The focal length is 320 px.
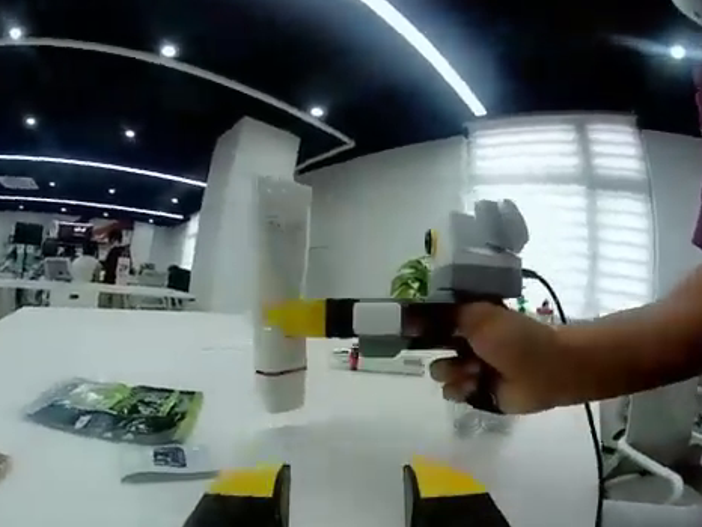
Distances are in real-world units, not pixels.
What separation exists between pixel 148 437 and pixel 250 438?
77 mm

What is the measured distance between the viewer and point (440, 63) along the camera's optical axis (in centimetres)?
186.1

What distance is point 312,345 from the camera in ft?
2.158

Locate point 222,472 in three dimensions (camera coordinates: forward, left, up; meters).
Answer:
(0.148, 0.077, -0.120)

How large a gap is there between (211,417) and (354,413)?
0.451 feet

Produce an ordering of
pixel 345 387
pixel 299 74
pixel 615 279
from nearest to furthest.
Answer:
pixel 345 387 → pixel 615 279 → pixel 299 74

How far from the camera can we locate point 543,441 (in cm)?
22.6

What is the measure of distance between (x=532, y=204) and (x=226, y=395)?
272.2 centimetres

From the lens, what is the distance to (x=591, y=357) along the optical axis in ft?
0.512

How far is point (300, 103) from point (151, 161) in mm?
2660

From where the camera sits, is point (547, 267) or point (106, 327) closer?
point (106, 327)

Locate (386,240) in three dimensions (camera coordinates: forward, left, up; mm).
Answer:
(3194, -354, 238)

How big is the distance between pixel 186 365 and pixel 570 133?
308.9 cm

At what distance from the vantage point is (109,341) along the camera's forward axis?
1.332ft

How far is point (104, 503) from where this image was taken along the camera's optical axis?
0.278 ft

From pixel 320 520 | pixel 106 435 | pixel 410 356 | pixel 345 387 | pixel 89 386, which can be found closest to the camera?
pixel 320 520

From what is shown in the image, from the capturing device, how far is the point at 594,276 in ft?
6.284

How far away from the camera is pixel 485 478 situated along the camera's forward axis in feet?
0.550

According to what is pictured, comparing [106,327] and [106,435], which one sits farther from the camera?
[106,327]

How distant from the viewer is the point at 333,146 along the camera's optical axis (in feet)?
12.417

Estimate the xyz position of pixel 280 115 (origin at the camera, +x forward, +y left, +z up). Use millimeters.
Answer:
(3170, 736, 1649)

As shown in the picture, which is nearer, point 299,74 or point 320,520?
point 320,520

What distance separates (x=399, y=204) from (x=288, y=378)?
309.4cm
